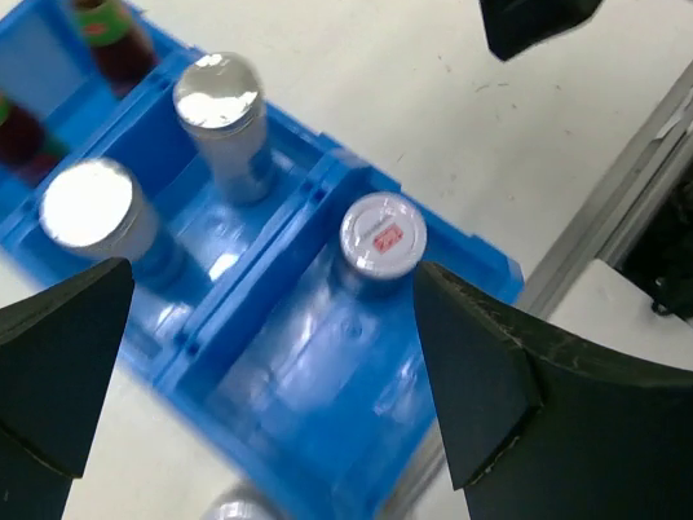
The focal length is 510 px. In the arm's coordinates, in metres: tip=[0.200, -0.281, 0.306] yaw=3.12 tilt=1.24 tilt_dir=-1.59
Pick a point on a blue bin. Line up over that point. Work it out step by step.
Blue bin: at (299, 374)
Going straight down, the gripper lands at: (289, 358)
Error right in the picture ≈ 0.009 m
Error up in the picture ≈ -0.013 m
Picture right, in the arm's axes = (cos(yaw), sin(yaw)) = (cos(3.12), sin(3.12)) = (-1.000, 0.022)
Picture up, in the arm's axes = (-sin(yaw), cos(yaw)) = (-0.022, -1.000)
Move = error right * picture right + error up * picture up = 0.009 * (-1.000, 0.022) + (-0.013) * (-0.022, -1.000) = (-0.009, 0.013) m
Target = tip + move = (0.200, -0.281) + (-0.009, 0.013) = (0.191, -0.268) m
Distance to move = sqrt((-0.009)^2 + 0.013^2) = 0.016 m
Lined up before moving (within 0.02 m)? 0.016 < 0.02, so yes
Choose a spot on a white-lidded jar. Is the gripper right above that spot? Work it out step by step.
White-lidded jar: at (217, 93)
Going straight down, the gripper lands at: (289, 358)
Error right in the picture ≈ -0.044 m
Error up in the picture ≈ 0.159 m
Picture right, in the arm's axes = (cos(yaw), sin(yaw)) = (cos(3.12), sin(3.12)) = (-1.000, 0.022)
Picture up, in the arm's axes = (-sin(yaw), cos(yaw)) = (-0.022, -1.000)
Move = error right * picture right + error up * picture up = -0.044 * (-1.000, 0.022) + 0.159 * (-0.022, -1.000) = (0.041, -0.160) m
Target = tip + move = (0.200, -0.281) + (0.041, -0.160) = (0.241, -0.441) m
Distance to move = sqrt(0.041^2 + (-0.160)^2) = 0.165 m
Lined up (within 0.02 m)? 0.165 >= 0.02, so no
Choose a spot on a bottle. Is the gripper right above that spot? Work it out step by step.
Bottle: at (120, 47)
Going straight down, the gripper lands at: (289, 358)
Error right in the picture ≈ -0.128 m
Error up in the picture ≈ 0.222 m
Picture right, in the arm's axes = (cos(yaw), sin(yaw)) = (cos(3.12), sin(3.12)) = (-1.000, 0.022)
Picture up, in the arm's axes = (-sin(yaw), cos(yaw)) = (-0.022, -1.000)
Move = error right * picture right + error up * picture up = -0.128 * (-1.000, 0.022) + 0.222 * (-0.022, -1.000) = (0.123, -0.225) m
Target = tip + move = (0.200, -0.281) + (0.123, -0.225) = (0.323, -0.506) m
Distance to move = sqrt(0.123^2 + (-0.225)^2) = 0.256 m
Lined up (within 0.02 m)? 0.256 >= 0.02, so no
